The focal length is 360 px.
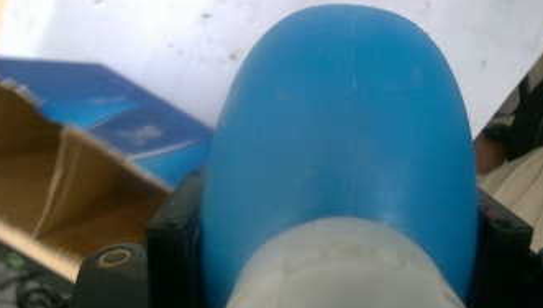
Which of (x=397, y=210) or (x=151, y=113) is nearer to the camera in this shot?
(x=397, y=210)

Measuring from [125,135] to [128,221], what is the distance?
10.3cm

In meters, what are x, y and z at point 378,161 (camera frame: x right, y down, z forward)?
(0.022, 0.002, 0.073)

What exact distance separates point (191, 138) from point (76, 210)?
4.72 inches

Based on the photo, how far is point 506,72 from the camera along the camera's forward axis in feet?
1.136

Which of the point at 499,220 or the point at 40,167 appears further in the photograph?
the point at 40,167

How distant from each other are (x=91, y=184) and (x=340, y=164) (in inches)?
12.30

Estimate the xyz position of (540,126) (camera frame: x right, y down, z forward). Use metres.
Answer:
(0.457, -0.046, 0.584)

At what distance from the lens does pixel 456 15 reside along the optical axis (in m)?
0.342

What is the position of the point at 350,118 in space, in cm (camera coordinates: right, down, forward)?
(1.7, -0.7, 7.6)

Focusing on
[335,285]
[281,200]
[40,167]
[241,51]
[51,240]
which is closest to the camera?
[335,285]

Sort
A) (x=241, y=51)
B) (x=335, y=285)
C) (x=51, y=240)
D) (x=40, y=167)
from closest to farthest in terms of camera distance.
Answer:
1. (x=335, y=285)
2. (x=51, y=240)
3. (x=40, y=167)
4. (x=241, y=51)

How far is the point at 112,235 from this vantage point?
319 mm

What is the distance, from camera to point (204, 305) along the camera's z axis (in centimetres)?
8.4

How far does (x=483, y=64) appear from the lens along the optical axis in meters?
0.348

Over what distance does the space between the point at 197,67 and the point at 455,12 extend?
0.266m

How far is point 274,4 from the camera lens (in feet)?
1.195

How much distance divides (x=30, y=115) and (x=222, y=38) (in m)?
0.193

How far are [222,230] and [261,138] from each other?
0.022 m

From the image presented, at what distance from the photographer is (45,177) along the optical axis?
1.061 feet

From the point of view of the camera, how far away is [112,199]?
0.361m

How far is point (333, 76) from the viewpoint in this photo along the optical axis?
0.080m
